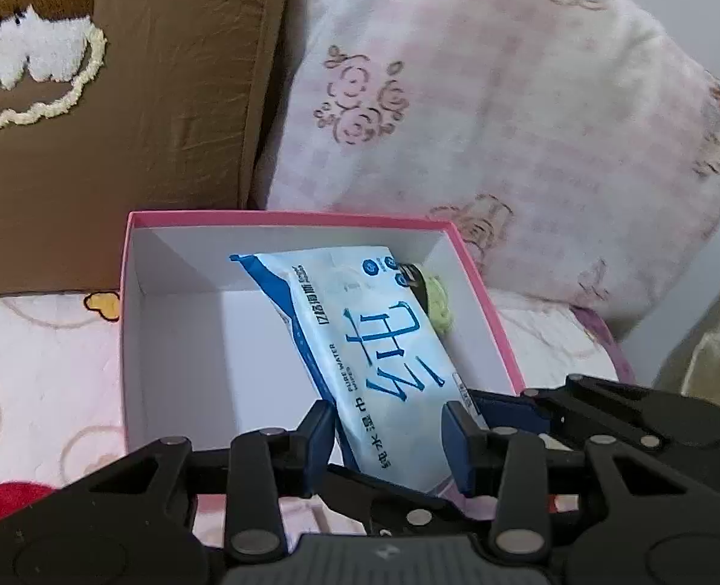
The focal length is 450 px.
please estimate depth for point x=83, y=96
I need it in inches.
9.5 in
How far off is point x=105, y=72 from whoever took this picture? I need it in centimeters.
24.0 cm
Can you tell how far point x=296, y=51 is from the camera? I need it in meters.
0.301 m
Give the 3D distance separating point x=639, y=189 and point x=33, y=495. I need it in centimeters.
66.9 cm
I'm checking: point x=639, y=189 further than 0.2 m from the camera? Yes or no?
Yes
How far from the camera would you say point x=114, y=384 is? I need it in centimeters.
33.0 cm
